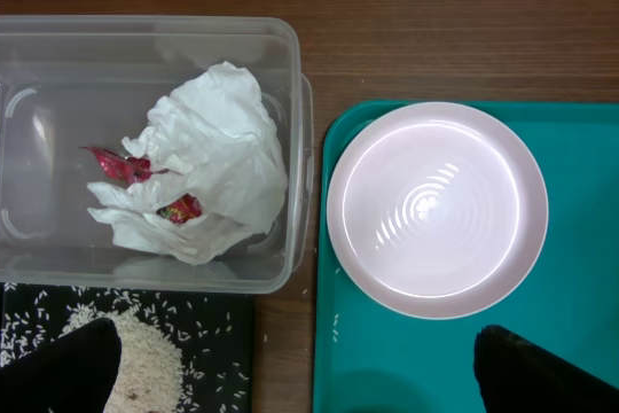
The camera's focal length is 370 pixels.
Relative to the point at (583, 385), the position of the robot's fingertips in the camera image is higher.
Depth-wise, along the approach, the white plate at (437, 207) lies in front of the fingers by 22.8 centimeters.
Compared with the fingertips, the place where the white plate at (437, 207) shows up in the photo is higher.
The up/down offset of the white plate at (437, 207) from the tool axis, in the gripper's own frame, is 7.3 centimeters down.
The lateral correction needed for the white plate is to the right.
